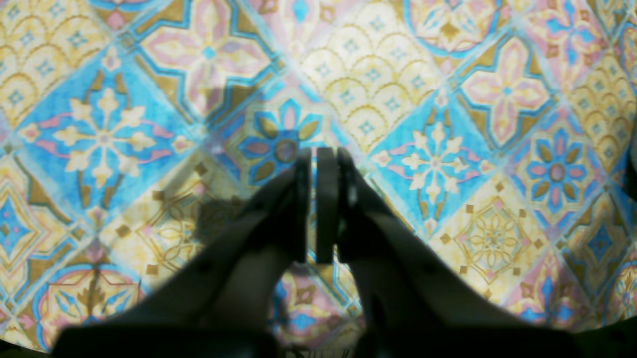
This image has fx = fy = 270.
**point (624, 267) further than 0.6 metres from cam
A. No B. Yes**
A. No

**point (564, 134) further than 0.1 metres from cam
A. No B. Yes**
B. Yes

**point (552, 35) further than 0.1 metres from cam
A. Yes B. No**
A. Yes

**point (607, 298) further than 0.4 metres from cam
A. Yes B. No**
B. No

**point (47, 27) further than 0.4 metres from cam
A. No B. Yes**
A. No

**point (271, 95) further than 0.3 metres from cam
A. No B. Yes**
A. No

